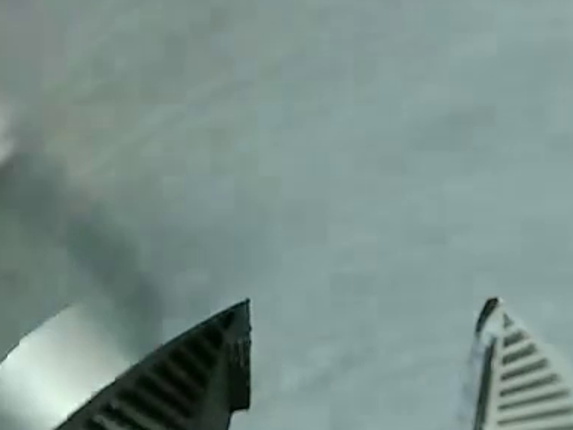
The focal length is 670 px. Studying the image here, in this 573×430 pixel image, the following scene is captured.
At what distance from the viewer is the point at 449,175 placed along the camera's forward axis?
7.71 inches

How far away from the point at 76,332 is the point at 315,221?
0.329 feet

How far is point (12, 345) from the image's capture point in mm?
254

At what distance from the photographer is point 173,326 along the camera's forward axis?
0.232 metres

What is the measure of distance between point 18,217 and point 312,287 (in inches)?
4.35

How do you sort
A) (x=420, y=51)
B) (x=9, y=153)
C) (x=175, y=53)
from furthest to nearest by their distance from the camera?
(x=9, y=153) → (x=175, y=53) → (x=420, y=51)

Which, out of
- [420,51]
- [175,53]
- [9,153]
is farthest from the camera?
[9,153]

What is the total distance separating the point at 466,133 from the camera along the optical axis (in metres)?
0.192

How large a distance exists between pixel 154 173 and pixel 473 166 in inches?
4.01

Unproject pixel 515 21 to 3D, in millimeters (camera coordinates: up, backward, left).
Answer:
(52, -184, -62)

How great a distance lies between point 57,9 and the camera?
0.727ft

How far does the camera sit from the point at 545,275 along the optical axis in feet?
0.633

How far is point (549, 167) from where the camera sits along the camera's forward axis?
18.8 cm

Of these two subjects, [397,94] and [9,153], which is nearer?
[397,94]

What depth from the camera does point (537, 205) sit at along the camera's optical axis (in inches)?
7.50

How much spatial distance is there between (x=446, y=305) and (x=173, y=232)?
3.60 inches

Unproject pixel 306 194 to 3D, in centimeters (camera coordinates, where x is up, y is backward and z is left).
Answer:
(0.6, -20.9, -0.6)

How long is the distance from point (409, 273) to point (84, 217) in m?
0.113

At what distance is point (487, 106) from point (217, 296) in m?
0.104

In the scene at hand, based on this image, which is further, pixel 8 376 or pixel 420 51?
pixel 8 376

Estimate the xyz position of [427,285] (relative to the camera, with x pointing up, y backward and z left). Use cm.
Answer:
(-2.1, -20.3, -4.3)

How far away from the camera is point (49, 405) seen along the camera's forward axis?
218 mm

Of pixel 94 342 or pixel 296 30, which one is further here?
pixel 94 342
